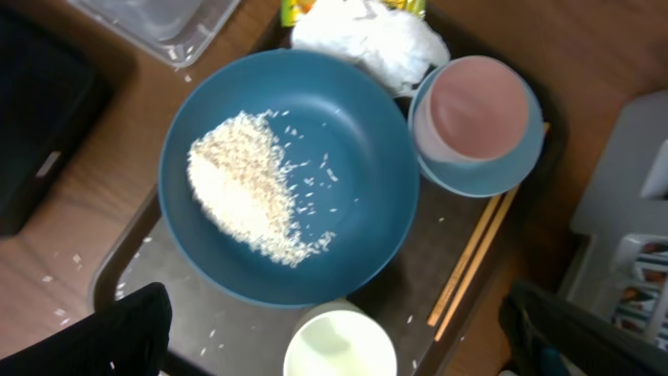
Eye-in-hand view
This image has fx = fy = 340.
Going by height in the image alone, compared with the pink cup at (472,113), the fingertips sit lower.
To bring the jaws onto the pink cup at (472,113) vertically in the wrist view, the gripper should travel 17 millimetres up.
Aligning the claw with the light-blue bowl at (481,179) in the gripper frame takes 126 millimetres right and 42 millimetres down.
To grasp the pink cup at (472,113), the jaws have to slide right.
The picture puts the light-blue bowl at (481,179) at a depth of 285 millimetres.
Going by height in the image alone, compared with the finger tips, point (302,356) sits lower.
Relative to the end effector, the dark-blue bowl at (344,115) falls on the right.
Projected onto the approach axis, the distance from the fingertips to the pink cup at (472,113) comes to 177 millimetres.
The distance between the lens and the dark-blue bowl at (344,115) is 309 millimetres.
